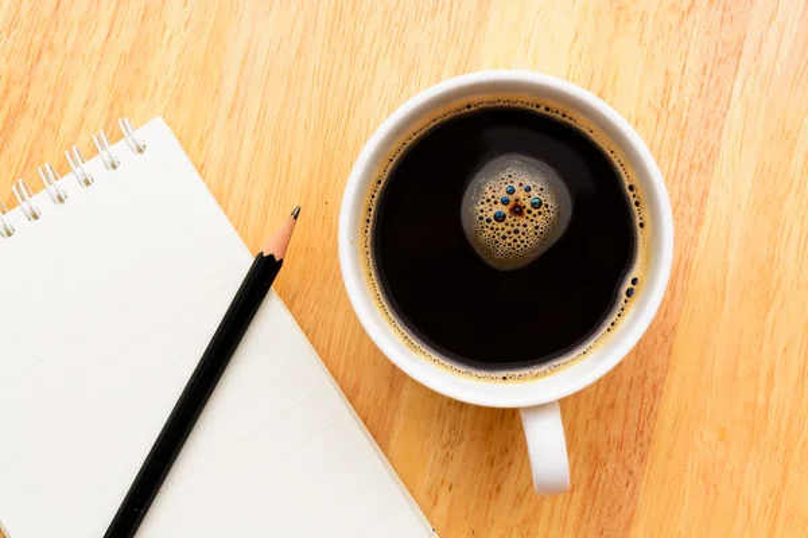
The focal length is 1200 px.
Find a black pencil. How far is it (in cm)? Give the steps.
Position in the image: (204, 382)
Edges: (117, 535), (298, 207)
Size in pixels = sqrt((298 - 117)^2 + (535 - 207)^2) = 375 px
Real size ≈ 10.4 cm
Distance = focal length * real size / size in pixels = 1200 * 10.4 / 375 = 33.3 cm
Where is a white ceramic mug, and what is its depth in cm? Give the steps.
Position in the image: (562, 378)
Edges: (477, 75), (554, 491)
Size in pixels = sqrt((554 - 477)^2 + (491 - 75)^2) = 423 px
Real size ≈ 10.6 cm
Distance = focal length * real size / size in pixels = 1200 * 10.6 / 423 = 30.1 cm
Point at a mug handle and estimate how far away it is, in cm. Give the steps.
Position in the image: (547, 448)
Edges: (540, 405), (554, 494)
Size in pixels = sqrt((554 - 540)^2 + (494 - 405)^2) = 90 px
Real size ≈ 2.2 cm
Distance = focal length * real size / size in pixels = 1200 * 2.2 / 90 = 29.3 cm
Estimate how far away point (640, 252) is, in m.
0.32
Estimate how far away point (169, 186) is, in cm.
34.0
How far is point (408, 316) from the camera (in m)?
0.33
